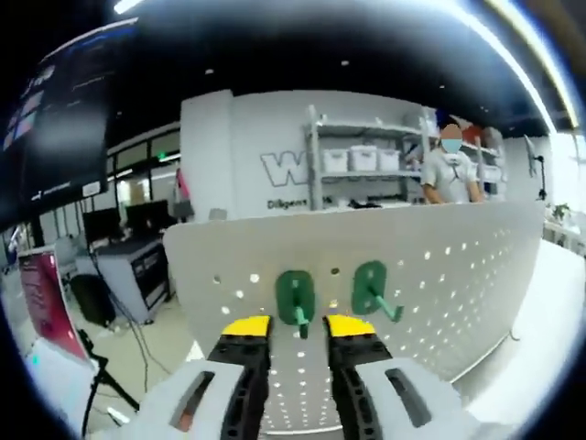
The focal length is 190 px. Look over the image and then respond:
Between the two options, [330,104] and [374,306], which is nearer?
[374,306]

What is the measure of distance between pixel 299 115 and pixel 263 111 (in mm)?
516

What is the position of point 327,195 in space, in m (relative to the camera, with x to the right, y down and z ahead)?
(0.424, -0.384, 2.587)

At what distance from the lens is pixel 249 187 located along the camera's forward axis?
2543mm

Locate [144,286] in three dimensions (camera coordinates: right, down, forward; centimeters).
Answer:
(-153.1, 62.7, 145.3)

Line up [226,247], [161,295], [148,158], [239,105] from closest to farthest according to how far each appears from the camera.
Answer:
[226,247]
[161,295]
[239,105]
[148,158]

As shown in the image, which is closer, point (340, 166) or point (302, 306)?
point (302, 306)

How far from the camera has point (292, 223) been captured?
113 millimetres

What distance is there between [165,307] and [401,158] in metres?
3.83

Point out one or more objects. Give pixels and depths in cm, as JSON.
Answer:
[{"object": "mounting plate", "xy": [458, 275], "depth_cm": 13.3}]

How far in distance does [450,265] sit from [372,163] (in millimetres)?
2102

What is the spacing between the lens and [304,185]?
2594 millimetres

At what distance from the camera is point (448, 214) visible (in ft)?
0.39

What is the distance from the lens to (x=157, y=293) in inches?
65.78

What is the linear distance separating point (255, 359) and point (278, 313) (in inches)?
2.32

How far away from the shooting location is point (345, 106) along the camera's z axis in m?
2.42

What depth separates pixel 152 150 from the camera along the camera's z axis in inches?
102.70

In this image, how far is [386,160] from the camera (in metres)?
2.02
